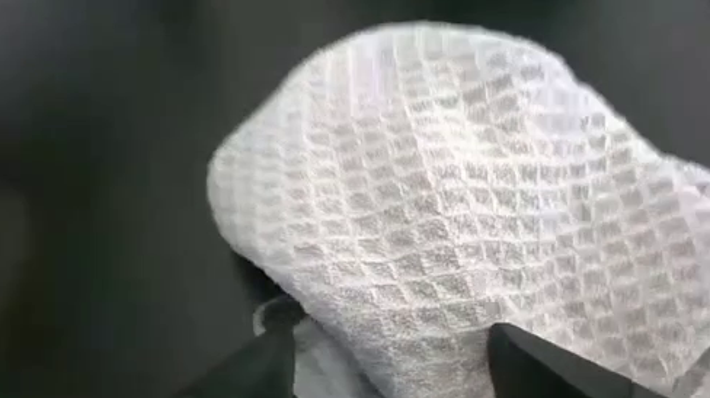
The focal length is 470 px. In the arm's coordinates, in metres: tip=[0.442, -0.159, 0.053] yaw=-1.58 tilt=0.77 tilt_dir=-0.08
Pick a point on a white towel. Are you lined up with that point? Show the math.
White towel: at (361, 392)
Spot straight below the gripper: (393, 348)
Offset right in the image ≈ -0.006 m
Offset up in the image ≈ -0.007 m
Image right, in the arm's axes = (cos(yaw), sin(yaw)) = (cos(-1.58), sin(-1.58)) = (-0.009, -1.000)
Image up, in the arm's axes = (-sin(yaw), cos(yaw)) = (1.000, -0.009)
Move = offset right · image right + offset up · image up = -0.006 · (-0.009, -1.000) + (-0.007) · (1.000, -0.009) = (-0.007, 0.006) m
New position = tip + move = (0.442, -0.159) + (-0.007, 0.006) = (0.435, -0.153) m
Length of the move = √((-0.007)² + 0.006²) = 0.009 m
Lined up (within 0.02 m)? 0.009 < 0.02, so yes
